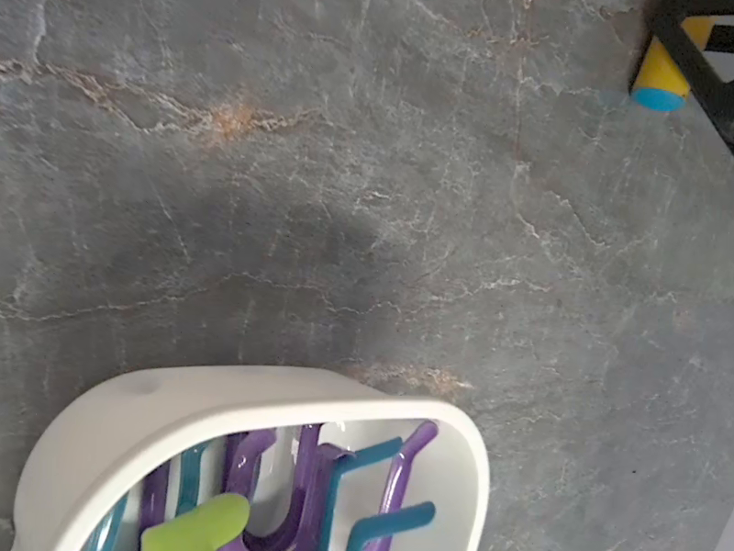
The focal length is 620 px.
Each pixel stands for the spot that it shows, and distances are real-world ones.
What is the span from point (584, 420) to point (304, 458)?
0.785ft

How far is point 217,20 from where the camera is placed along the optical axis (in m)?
0.192

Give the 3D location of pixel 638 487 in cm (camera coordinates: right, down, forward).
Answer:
(20.1, 15.3, 49.9)

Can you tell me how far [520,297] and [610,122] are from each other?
0.097m

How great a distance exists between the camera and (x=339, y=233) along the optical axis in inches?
9.57

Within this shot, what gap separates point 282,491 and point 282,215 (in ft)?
0.342

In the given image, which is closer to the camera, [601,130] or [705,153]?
[601,130]

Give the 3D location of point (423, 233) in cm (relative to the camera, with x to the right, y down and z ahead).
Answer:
(2.2, -1.6, 27.4)

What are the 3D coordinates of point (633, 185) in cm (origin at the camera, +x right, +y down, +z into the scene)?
(14.6, -4.5, 38.1)

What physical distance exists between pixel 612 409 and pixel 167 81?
361mm

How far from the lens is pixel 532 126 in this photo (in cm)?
30.7

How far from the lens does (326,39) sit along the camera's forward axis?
0.219 meters

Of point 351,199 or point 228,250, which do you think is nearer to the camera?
point 228,250

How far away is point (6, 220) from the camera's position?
16.1cm

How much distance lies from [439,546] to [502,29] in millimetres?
199

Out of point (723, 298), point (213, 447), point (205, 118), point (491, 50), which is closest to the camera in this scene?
point (205, 118)

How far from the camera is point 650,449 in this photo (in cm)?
49.4

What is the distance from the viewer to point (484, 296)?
313 mm

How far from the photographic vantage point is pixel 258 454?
0.718ft

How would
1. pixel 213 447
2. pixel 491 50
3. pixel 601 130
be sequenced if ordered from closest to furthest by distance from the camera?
pixel 213 447 → pixel 491 50 → pixel 601 130

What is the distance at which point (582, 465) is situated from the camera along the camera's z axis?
0.425 meters

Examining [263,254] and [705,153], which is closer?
[263,254]

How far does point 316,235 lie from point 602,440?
0.292 m
